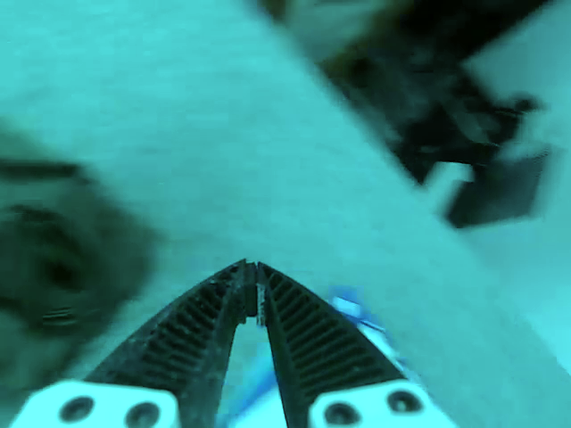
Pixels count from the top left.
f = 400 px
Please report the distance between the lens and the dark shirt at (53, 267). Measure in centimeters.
roughly 26.9 cm
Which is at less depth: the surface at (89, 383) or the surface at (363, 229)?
the surface at (89, 383)
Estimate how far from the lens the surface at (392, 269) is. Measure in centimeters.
roughly 38.5 cm
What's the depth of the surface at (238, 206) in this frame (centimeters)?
roughly 33.7 cm
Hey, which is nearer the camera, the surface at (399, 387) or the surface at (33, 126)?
the surface at (399, 387)
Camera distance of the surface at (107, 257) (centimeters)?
roughly 28.8 cm
